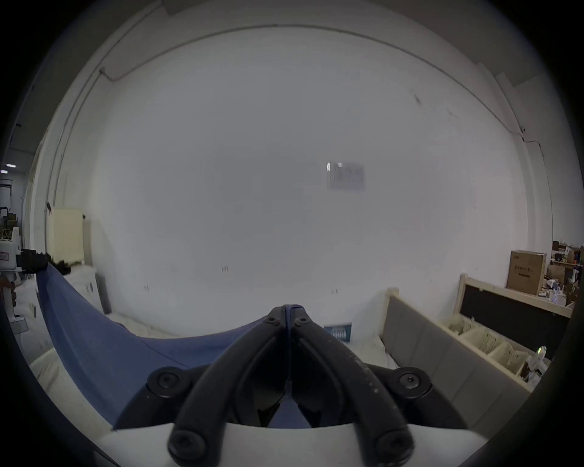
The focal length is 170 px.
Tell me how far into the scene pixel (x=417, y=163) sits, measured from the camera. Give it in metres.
0.926 metres

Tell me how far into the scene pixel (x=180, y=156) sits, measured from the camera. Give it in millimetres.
866 millimetres

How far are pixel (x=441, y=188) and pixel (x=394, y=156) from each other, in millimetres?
473 millimetres

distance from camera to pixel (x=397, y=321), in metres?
0.718 metres

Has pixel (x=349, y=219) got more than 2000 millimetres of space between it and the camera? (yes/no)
no

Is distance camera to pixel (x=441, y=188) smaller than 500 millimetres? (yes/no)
no

